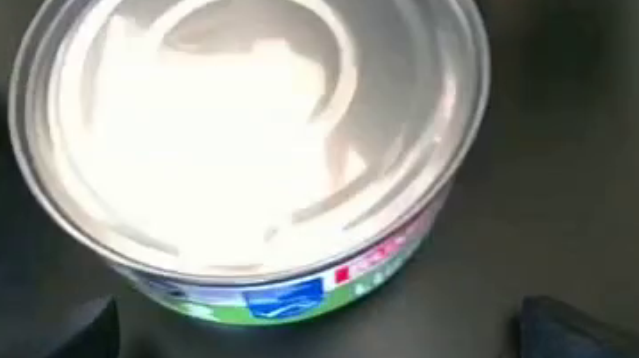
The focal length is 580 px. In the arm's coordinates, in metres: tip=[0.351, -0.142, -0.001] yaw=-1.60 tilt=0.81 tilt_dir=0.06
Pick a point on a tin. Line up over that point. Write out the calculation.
Tin: at (248, 109)
Spot straight below the gripper: (321, 321)
Gap right in the image ~ -0.011 m
Gap up in the image ~ 0.026 m
Image right, in the arm's axes = (cos(yaw), sin(yaw)) = (cos(-1.60), sin(-1.60)) = (-0.029, -1.000)
Image up, in the arm's axes = (-sin(yaw), cos(yaw)) = (1.000, -0.029)
Move = gap right * image right + gap up * image up = -0.011 * (-0.029, -1.000) + 0.026 * (1.000, -0.029) = (0.026, 0.010) m
New position = tip + move = (0.351, -0.142) + (0.026, 0.010) = (0.377, -0.132) m
Distance to move = sqrt(0.026**2 + 0.010**2) = 0.028 m
Lined up before the move (within 0.02 m)? 0.028 >= 0.02, so no
